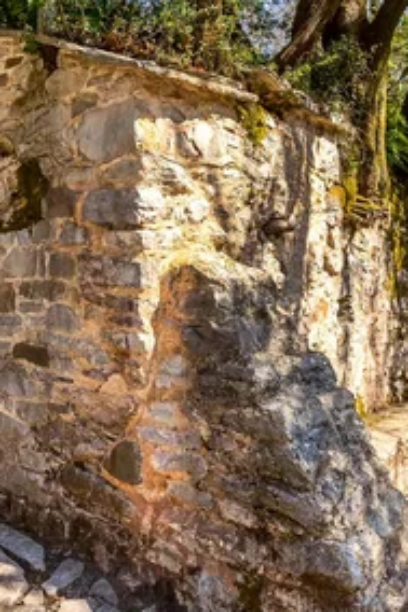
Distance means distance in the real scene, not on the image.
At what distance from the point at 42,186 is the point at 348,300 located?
316 centimetres

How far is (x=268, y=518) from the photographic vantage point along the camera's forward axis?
9.55 feet

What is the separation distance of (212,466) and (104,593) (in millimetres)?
907

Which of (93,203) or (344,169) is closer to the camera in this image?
(93,203)

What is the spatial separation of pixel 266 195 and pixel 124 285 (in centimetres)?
133

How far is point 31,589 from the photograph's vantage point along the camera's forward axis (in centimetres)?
333

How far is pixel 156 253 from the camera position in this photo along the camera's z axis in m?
3.17

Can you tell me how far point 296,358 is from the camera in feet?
10.7

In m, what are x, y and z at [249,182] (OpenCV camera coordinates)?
(0.28, -0.79, 3.79)

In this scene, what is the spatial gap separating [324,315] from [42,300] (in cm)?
250

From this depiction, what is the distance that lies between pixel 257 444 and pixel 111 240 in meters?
1.24

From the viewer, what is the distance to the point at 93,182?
328 cm

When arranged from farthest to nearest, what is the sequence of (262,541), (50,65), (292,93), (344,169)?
(344,169), (292,93), (50,65), (262,541)

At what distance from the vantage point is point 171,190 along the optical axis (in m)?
3.24

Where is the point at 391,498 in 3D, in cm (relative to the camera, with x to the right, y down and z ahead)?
(89, 89, 321)

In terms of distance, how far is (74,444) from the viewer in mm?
3538

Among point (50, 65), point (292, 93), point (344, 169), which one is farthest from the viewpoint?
point (344, 169)

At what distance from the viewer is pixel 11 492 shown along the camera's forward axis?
397cm

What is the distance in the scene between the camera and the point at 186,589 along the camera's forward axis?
124 inches

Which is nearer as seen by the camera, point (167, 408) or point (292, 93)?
point (167, 408)

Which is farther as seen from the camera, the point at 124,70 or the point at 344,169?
the point at 344,169

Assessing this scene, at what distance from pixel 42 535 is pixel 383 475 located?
6.45ft

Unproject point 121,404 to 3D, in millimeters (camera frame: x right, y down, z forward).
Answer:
(-434, 490, 3279)
